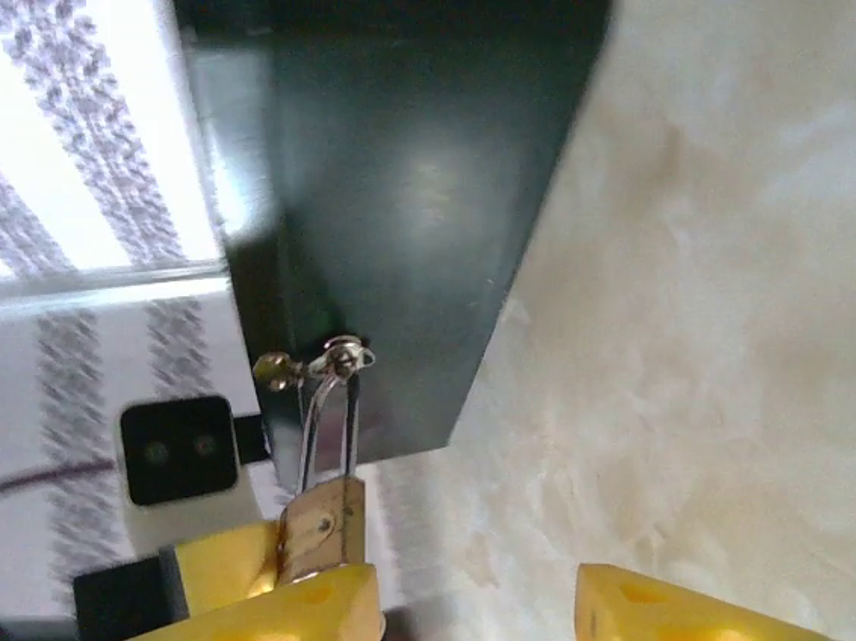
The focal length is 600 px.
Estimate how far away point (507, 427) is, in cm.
22.4
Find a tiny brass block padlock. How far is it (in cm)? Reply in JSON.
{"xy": [324, 522], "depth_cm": 16.0}
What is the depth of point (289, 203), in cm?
13.4
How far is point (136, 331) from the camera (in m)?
0.829
